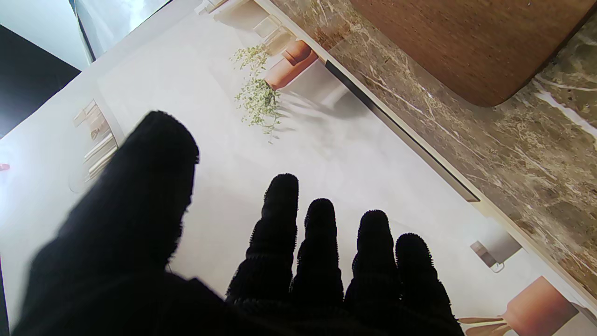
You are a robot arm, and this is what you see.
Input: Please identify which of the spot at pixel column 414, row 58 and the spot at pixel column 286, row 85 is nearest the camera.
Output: spot at pixel column 414, row 58
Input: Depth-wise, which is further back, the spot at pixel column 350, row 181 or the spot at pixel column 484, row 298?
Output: spot at pixel column 350, row 181
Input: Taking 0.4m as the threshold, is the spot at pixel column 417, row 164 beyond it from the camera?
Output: Yes.
